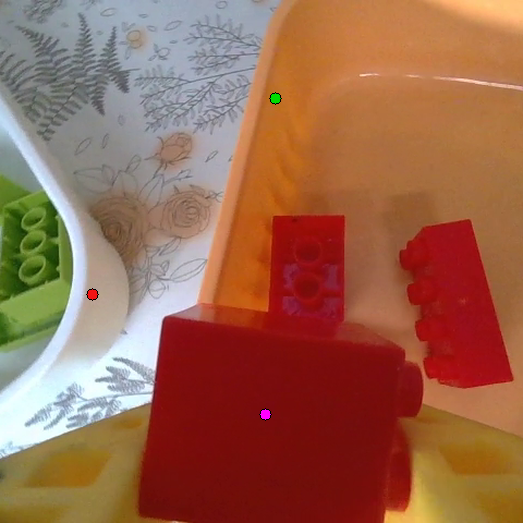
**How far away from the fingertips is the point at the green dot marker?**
13 centimeters

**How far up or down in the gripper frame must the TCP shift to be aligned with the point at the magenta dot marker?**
Up: 2 centimeters

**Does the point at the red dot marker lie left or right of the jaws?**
Left

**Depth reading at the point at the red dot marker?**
16 centimeters

